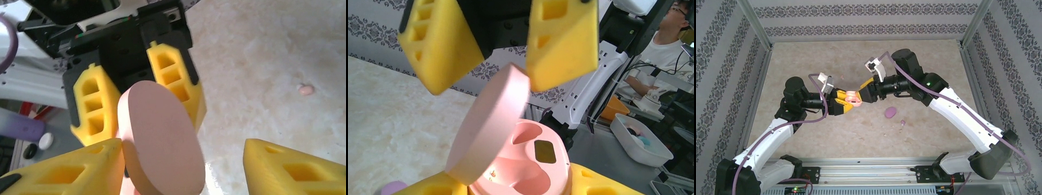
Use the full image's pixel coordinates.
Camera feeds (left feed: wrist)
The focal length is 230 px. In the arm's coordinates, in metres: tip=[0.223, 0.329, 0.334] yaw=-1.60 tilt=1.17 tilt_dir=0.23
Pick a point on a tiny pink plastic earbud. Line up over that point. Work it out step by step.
Tiny pink plastic earbud: pixel (305, 89)
Where the gripper would land: (200, 157)
Offset right in the image ≈ 0.059 m
Offset up in the image ≈ 0.172 m
Image right, in the arm's axes = (cos(yaw), sin(yaw)) = (cos(-1.60), sin(-1.60)) = (-0.029, -1.000)
Image up, in the arm's axes = (-sin(yaw), cos(yaw)) = (1.000, -0.029)
Move = offset right × image right + offset up × image up = 0.059 × (-0.029, -1.000) + 0.172 × (1.000, -0.029) = (0.170, -0.064) m
New position = tip + move = (0.223, 0.329) + (0.170, -0.064) = (0.393, 0.265) m
Distance to move = √(0.170² + (-0.064)²) = 0.182 m
Lined up before moving (within 0.02 m)? 0.182 ≥ 0.02, so no
